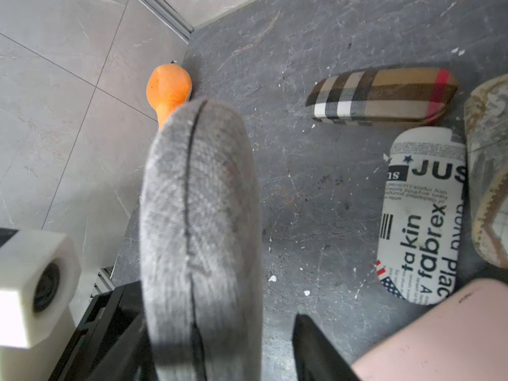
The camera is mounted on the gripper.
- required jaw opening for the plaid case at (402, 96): 60 millimetres.
